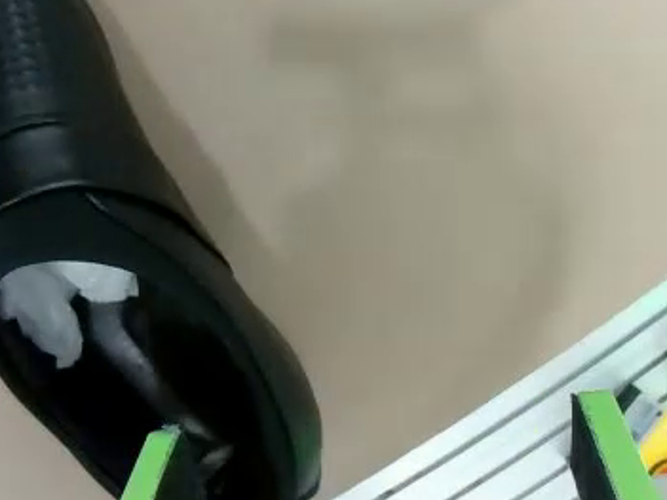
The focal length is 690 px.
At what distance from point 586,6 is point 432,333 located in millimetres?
149

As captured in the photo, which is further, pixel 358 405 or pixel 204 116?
pixel 358 405

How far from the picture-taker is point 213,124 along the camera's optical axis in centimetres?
25.3

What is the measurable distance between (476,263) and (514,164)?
4.3 cm

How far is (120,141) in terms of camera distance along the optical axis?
18.9cm

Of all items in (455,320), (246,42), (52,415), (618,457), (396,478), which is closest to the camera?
(618,457)

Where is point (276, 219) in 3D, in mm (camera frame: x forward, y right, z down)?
(262, -22, -12)

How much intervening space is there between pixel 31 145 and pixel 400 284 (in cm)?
15.3

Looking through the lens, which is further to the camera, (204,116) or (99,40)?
(204,116)

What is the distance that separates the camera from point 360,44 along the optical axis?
0.828 feet

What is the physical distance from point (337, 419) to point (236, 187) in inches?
4.08

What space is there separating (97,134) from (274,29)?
93mm

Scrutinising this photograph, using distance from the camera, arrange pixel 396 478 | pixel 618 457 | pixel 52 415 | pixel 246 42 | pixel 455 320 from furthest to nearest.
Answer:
1. pixel 396 478
2. pixel 455 320
3. pixel 246 42
4. pixel 52 415
5. pixel 618 457

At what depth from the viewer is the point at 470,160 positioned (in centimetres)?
26.5

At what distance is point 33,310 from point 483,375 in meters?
0.182

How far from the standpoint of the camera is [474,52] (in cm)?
25.7

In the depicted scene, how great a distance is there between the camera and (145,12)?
24.2cm

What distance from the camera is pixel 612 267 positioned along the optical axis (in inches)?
11.04

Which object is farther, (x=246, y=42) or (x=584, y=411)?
(x=246, y=42)

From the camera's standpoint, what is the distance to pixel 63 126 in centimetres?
17.8

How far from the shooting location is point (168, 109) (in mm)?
250

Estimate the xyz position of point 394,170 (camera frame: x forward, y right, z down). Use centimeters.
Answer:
(26.3, 2.3, -3.1)

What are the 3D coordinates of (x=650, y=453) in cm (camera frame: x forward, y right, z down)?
(39.1, 19.9, 13.0)
